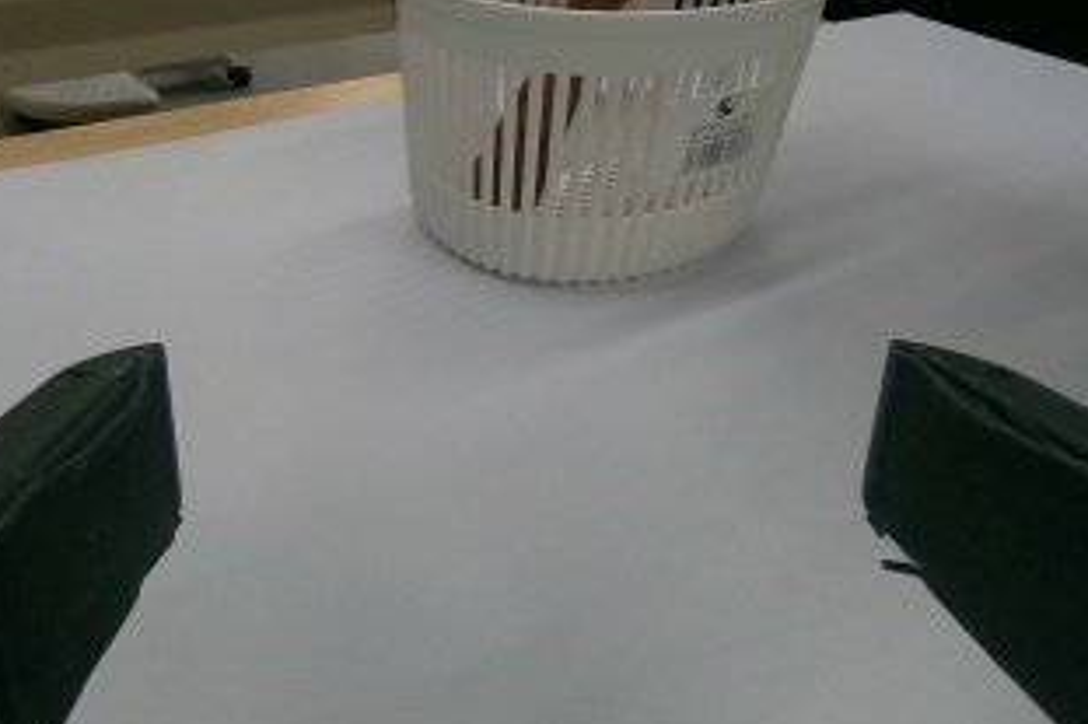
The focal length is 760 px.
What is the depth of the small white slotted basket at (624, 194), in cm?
27.5
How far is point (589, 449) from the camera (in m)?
0.221
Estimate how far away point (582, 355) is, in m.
0.256
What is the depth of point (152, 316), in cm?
27.2
